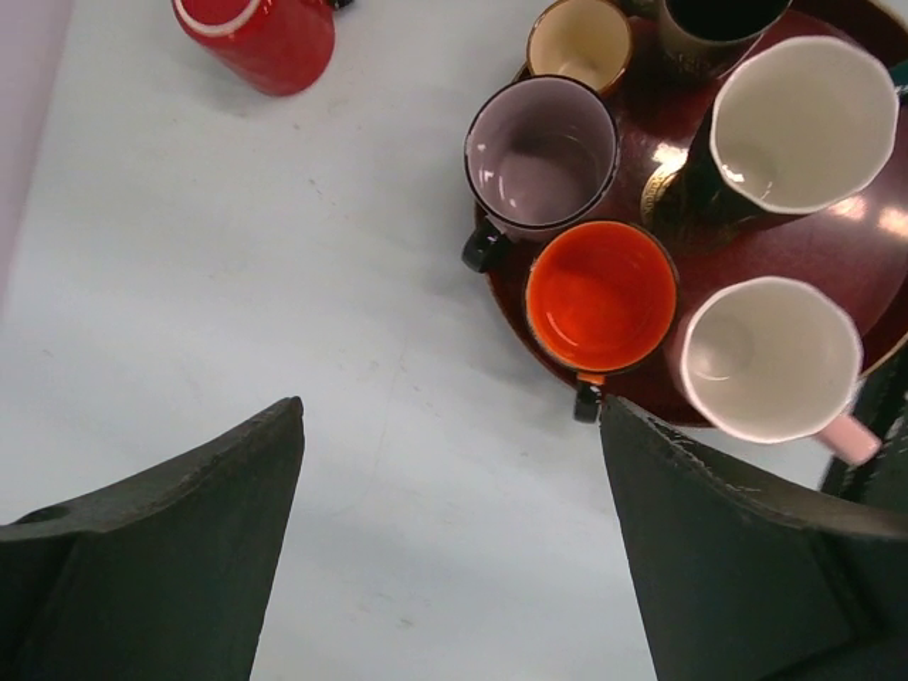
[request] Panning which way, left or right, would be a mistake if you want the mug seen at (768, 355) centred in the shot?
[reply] left
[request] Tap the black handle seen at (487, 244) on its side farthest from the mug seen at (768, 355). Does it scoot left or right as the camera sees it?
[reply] right
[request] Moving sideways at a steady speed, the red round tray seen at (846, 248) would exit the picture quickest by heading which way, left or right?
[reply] right
